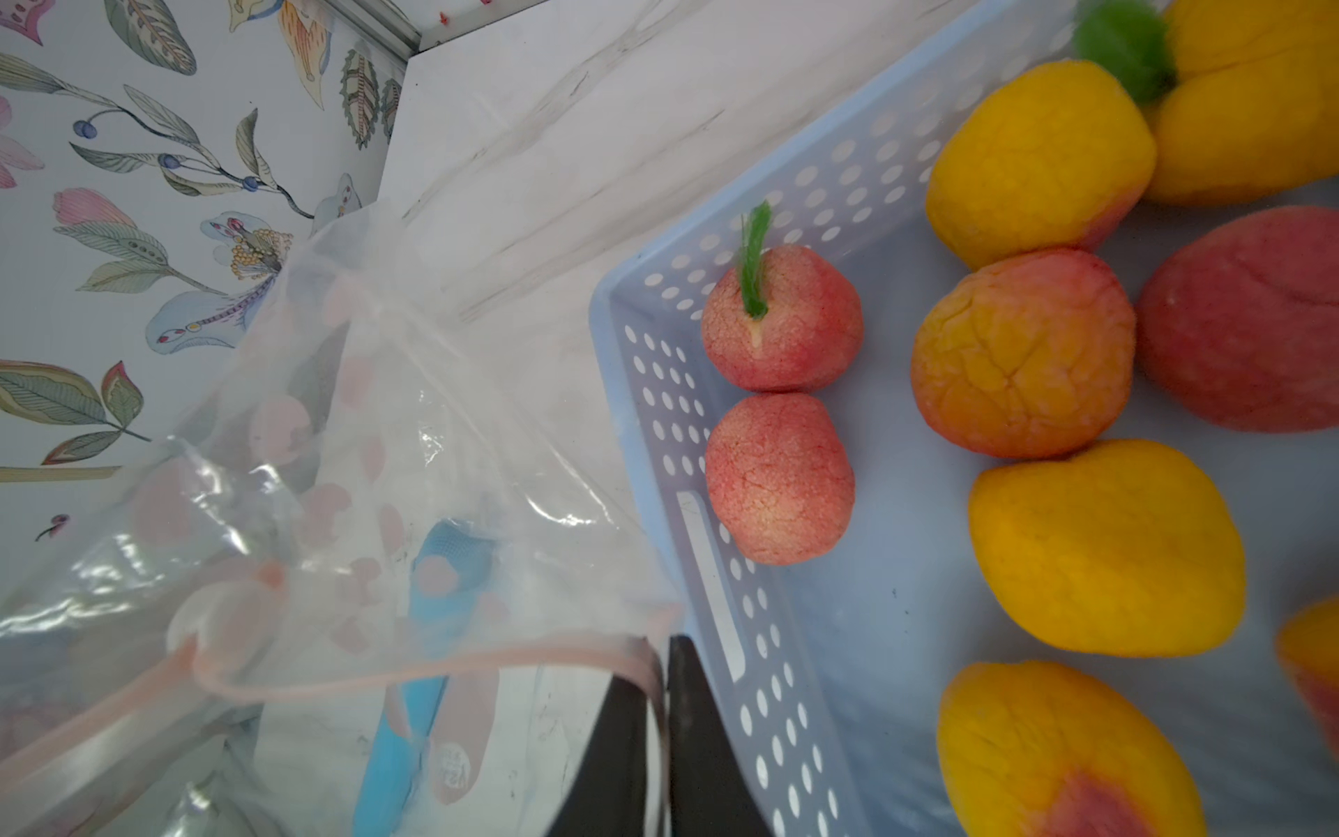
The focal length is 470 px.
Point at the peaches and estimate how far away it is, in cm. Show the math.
Position in the image: (779, 478)
Opposite edges: (712, 504), (845, 453)
Apparent size = √((845 - 712)² + (504 - 453)²) = 142 px
Actual size ≈ 5.4 cm
Depth = focal length × actual size / apparent size = 470 × 5.4 / 142 = 17.9 cm
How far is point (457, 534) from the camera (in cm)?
32.9
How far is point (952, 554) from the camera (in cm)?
19.1
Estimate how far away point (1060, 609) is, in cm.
13.8
